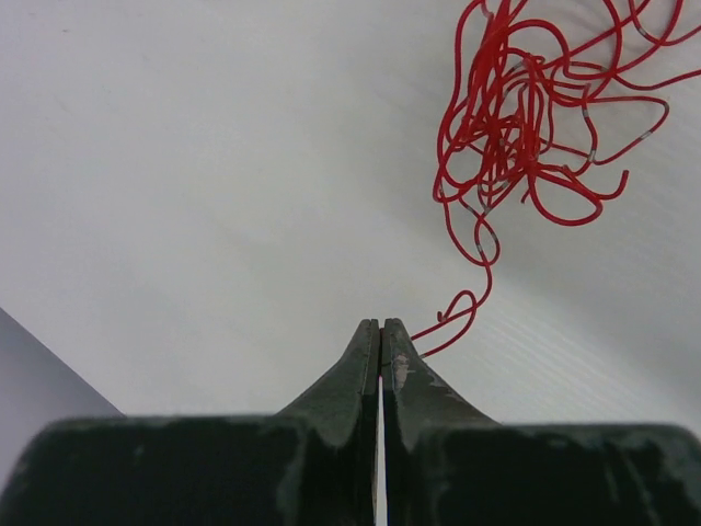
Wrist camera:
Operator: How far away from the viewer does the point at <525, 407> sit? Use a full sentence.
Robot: The estimated depth of the point at <525, 407> from the camera is 9.1 in.
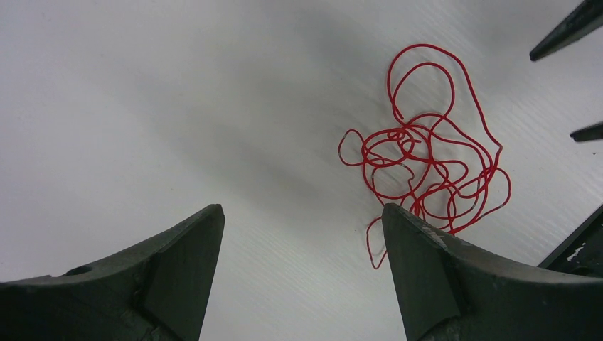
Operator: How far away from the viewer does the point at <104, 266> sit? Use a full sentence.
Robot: The estimated depth of the point at <104, 266> from the camera is 3.0 in.
